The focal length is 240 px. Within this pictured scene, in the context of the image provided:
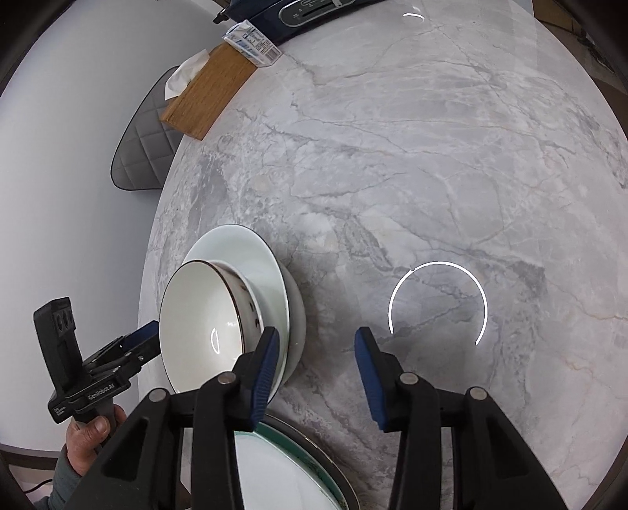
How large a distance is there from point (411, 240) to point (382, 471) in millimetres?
193

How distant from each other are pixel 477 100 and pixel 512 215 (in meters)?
0.12

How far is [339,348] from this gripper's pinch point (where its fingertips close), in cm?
6.4

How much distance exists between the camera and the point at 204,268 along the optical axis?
0.17 meters

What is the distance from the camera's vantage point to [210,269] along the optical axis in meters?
0.16

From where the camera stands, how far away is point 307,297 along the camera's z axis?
8.16 inches

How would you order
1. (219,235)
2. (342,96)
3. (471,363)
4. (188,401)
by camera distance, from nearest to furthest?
(188,401)
(471,363)
(219,235)
(342,96)

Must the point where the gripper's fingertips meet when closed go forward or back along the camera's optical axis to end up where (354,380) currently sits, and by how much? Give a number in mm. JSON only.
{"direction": "forward", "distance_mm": 43}

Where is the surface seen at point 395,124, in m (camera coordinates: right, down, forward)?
(0.078, -0.138, 0.187)

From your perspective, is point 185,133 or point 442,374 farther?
point 185,133

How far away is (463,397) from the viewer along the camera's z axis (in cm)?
6.1

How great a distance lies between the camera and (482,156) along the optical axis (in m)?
0.14

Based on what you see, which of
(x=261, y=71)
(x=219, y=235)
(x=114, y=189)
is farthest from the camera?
(x=114, y=189)

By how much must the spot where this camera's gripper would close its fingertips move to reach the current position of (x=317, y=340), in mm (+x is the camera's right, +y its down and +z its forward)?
(3, 22, 66)

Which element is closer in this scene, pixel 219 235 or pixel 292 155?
pixel 219 235

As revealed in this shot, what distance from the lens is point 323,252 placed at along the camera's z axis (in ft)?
0.68

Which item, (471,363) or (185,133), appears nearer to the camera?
(471,363)

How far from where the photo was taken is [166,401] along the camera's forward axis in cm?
6.1

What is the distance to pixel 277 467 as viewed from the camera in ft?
0.63

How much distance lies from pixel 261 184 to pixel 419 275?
19.9 cm

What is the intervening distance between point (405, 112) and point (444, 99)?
0.147 ft

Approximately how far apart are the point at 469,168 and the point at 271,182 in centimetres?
20.3

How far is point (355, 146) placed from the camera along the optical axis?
206 mm

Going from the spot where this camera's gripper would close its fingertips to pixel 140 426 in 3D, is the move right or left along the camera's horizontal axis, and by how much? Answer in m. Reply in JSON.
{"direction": "left", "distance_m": 0.056}

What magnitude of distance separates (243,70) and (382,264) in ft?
1.55

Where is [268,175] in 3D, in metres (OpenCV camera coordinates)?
(-0.051, -0.110, 0.261)

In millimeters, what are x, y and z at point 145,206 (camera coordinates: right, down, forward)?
(-683, -263, 783)
